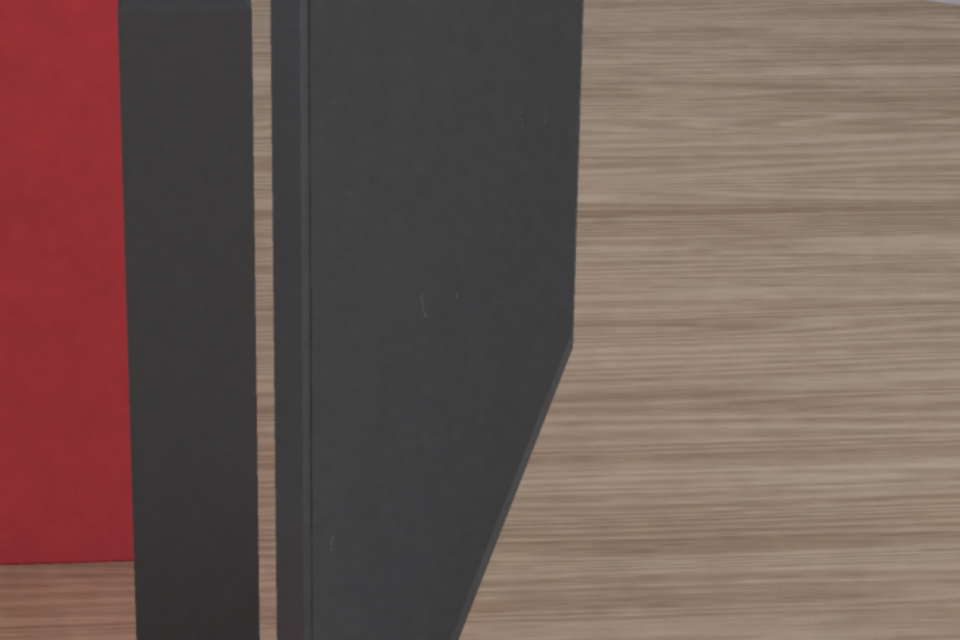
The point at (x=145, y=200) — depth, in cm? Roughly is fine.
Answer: 197
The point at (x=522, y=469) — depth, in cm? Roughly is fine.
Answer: 127
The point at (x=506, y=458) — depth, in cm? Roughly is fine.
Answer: 122
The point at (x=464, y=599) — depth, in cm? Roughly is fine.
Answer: 114
